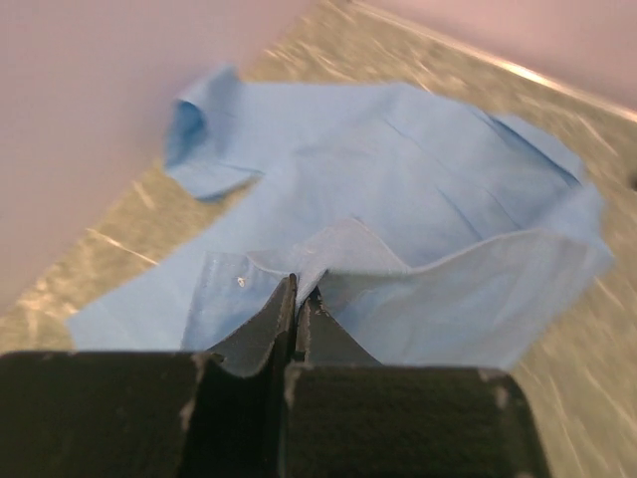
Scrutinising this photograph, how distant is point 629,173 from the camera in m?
0.52

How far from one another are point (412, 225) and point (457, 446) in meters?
0.49

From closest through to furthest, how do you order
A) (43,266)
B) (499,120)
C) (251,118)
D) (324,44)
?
(43,266) → (499,120) → (251,118) → (324,44)

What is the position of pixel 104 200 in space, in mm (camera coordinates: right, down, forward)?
(-296, -57, 538)

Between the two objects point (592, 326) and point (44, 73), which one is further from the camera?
point (592, 326)

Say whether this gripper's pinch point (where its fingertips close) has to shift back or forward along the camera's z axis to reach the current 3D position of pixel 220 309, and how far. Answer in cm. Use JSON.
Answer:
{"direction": "forward", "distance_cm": 32.3}

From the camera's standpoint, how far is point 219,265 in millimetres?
498

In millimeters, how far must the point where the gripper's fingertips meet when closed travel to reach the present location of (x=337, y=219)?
373

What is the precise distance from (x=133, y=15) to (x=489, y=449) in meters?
0.54

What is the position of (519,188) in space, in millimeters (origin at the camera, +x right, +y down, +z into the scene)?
(271, -71, 519)

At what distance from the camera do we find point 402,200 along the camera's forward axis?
1.719 feet

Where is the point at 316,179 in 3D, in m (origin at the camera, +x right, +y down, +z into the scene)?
(-0.002, -0.086, 0.544)

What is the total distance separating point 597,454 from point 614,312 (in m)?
0.16

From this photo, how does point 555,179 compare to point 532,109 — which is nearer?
point 555,179

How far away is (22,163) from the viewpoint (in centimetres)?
42.2

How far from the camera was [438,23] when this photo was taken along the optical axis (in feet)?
2.24

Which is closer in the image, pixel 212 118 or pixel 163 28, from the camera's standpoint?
pixel 163 28

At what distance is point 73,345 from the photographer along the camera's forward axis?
18.60 inches

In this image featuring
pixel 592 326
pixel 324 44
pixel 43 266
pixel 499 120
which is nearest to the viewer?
pixel 592 326

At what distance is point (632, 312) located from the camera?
44.8 centimetres

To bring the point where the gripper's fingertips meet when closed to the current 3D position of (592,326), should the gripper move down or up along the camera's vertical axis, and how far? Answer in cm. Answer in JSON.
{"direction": "down", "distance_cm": 8.0}

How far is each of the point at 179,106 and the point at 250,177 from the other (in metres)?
0.13

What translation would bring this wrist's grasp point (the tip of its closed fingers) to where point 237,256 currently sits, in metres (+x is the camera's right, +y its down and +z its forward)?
(-0.096, 0.001, 0.352)

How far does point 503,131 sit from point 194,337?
49.7 cm

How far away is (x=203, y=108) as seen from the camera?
507 mm

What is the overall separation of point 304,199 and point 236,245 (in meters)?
0.11

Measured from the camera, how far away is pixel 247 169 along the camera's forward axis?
554 mm
